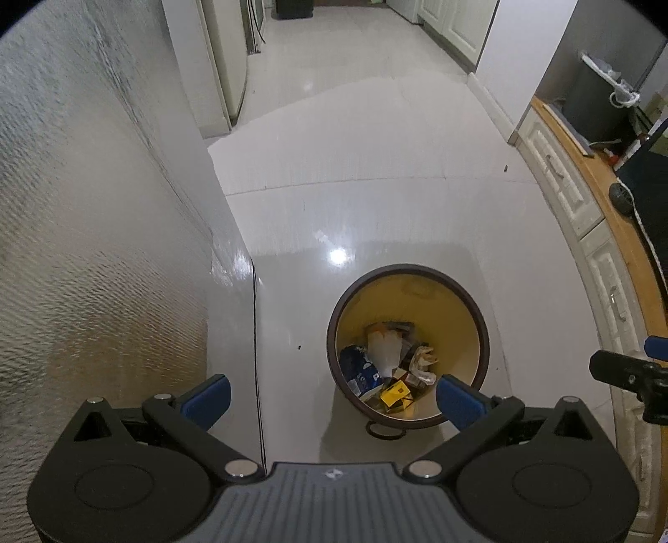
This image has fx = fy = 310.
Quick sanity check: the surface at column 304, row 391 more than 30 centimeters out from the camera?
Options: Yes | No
Yes
